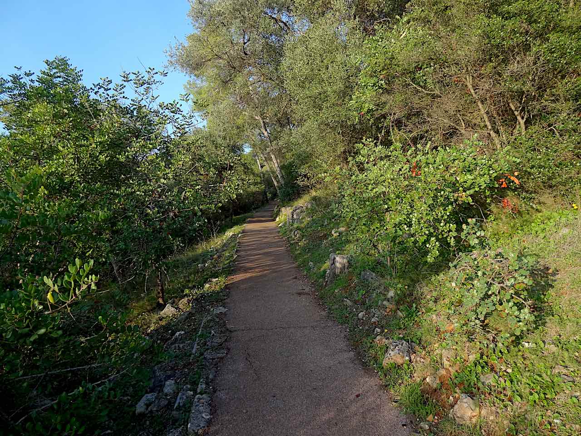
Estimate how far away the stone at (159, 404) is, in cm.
395.5
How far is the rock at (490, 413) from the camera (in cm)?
296.7
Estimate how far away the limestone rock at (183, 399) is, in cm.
394.1
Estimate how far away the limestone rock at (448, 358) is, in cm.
373.6
